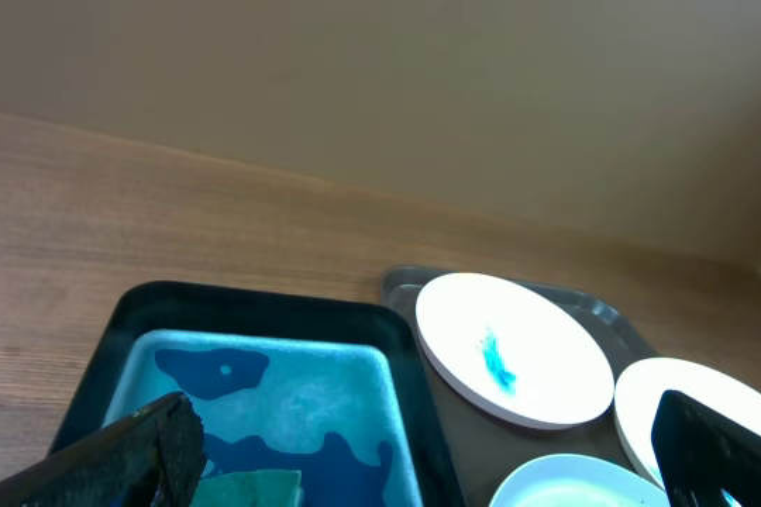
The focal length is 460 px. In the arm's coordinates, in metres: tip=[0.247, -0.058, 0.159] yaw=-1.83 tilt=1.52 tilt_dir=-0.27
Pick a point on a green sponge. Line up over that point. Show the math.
Green sponge: at (267, 487)
Going straight down, the gripper lands: below the picture
Gap right in the picture ≈ -0.030 m
Gap up in the picture ≈ 0.081 m
Picture right, in the arm's axes = (cos(yaw), sin(yaw)) = (cos(-1.83), sin(-1.83)) = (-0.256, -0.967)
Picture up, in the arm's axes = (-sin(yaw), cos(yaw)) = (0.967, -0.256)
Move = gap right * picture right + gap up * picture up = -0.030 * (-0.256, -0.967) + 0.081 * (0.967, -0.256) = (0.086, 0.008) m
Target = tip + move = (0.247, -0.058) + (0.086, 0.008) = (0.333, -0.050) m
Distance to move = sqrt(0.086^2 + 0.008^2) = 0.086 m
Lined up before the move (within 0.02 m)? 0.086 >= 0.02, so no
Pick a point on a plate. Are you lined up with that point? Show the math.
Plate: at (515, 354)
Going straight down, the gripper lands: below the picture
Gap right in the picture ≈ 0.142 m
Gap up in the picture ≈ 0.249 m
Picture right, in the arm's axes = (cos(yaw), sin(yaw)) = (cos(-1.83), sin(-1.83)) = (-0.256, -0.967)
Picture up, in the arm's axes = (-sin(yaw), cos(yaw)) = (0.967, -0.256)
Move = gap right * picture right + gap up * picture up = 0.142 * (-0.256, -0.967) + 0.249 * (0.967, -0.256) = (0.204, -0.201) m
Target = tip + move = (0.247, -0.058) + (0.204, -0.201) = (0.451, -0.259) m
Distance to move = sqrt(0.204^2 + (-0.201)^2) = 0.286 m
Lined up (within 0.02 m)? 0.286 >= 0.02, so no
